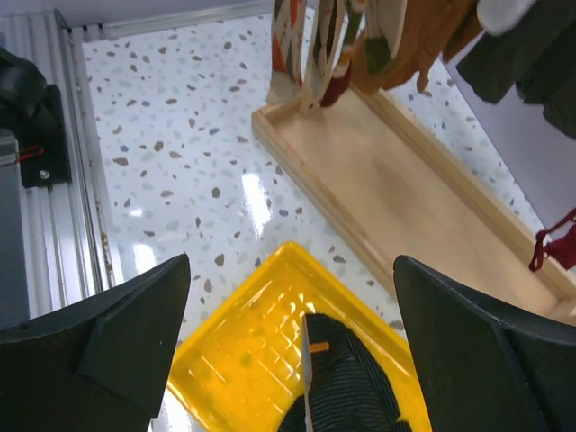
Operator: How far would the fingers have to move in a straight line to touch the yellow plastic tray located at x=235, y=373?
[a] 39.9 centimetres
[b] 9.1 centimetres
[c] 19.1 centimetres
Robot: [a]
